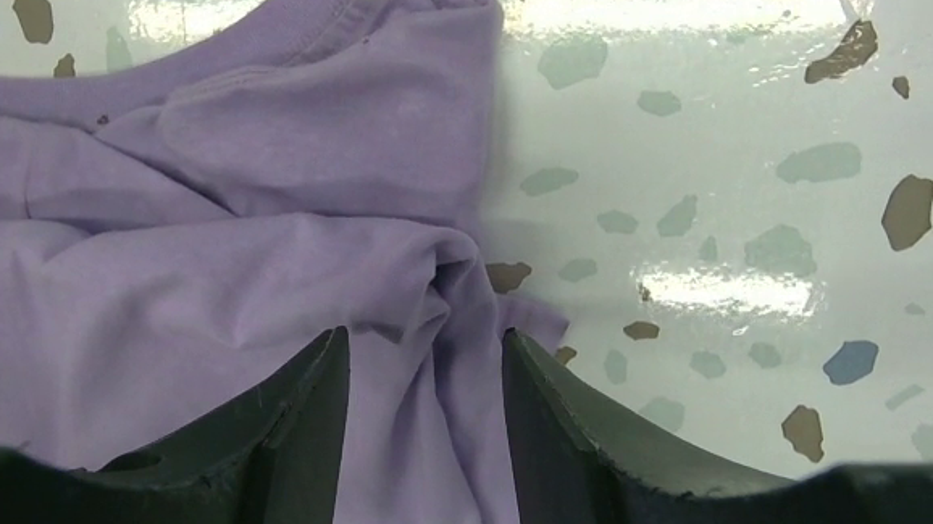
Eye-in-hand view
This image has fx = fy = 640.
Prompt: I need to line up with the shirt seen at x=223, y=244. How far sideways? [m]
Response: left: 0.055 m

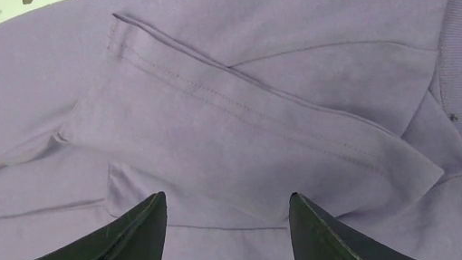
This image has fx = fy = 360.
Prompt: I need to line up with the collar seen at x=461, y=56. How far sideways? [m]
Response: right: 0.115 m

